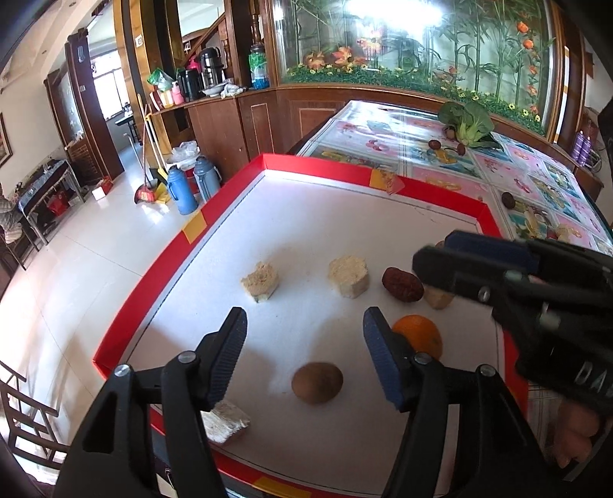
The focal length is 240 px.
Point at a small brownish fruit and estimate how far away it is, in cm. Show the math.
Pixel: (401, 284)
Edge pixels: (397, 299), (408, 272)
Size in the image = √((408 - 397)² + (299 - 272)²) = 29 px
True size ≈ 1.9 cm
Distance from the camera = focal length · true size / size in the image = 240 · 1.9 / 29 = 15.7 cm
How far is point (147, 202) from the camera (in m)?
1.76
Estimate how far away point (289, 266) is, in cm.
17.3
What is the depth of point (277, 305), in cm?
15.1
